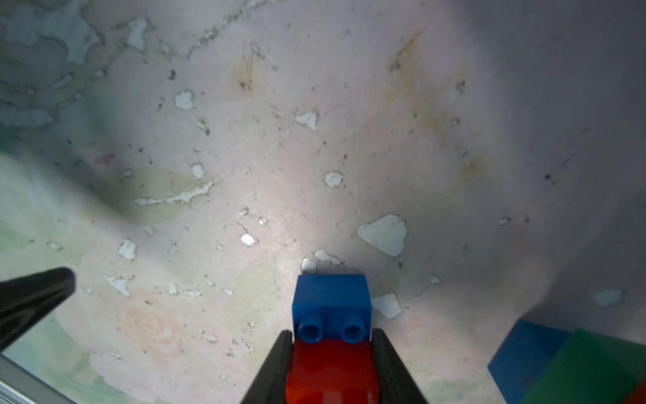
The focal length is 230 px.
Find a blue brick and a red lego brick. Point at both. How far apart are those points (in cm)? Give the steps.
Blue brick: pixel (330, 306), depth ≈ 8.7 cm
Red lego brick: pixel (333, 373), depth ≈ 8.0 cm
Gap across the image ≈ 2.0 cm
Depth gap = 8.7 − 8.0 = 0.7 cm
Distance = √(gap across the image² + depth gap²) = √(2.0² + 0.7²) = 2.1 cm
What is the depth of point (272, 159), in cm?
9.4
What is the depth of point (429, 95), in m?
0.08
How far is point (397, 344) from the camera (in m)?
0.12
